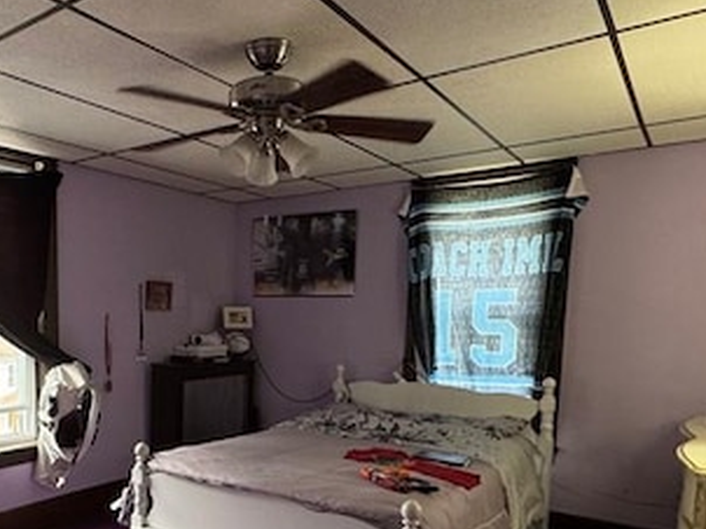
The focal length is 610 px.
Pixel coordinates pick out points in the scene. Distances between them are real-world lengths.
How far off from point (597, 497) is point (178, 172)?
344 centimetres

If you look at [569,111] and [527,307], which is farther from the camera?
[527,307]

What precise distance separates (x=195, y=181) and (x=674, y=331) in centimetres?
318

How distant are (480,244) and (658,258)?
0.97 metres

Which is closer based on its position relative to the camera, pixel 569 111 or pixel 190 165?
pixel 569 111

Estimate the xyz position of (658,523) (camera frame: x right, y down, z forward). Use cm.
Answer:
(176, 157, 394)

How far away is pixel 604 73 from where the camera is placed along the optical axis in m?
2.96

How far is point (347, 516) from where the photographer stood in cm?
234

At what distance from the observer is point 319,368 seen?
4981 mm

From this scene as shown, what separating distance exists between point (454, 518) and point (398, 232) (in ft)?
8.52

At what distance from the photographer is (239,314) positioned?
5.17m

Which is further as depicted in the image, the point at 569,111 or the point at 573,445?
the point at 573,445

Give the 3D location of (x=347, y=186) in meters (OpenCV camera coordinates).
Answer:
(-0.10, -0.54, 4.90)

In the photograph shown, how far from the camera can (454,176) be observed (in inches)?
183

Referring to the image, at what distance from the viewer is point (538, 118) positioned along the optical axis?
3.49 metres

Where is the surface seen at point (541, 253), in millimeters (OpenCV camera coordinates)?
(1114, -10, 4320)

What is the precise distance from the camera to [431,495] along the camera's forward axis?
257cm

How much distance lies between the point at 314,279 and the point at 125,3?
3242 millimetres

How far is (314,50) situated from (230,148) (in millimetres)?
490

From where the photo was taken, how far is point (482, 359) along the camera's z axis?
14.5 feet

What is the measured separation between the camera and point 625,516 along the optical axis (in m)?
4.01
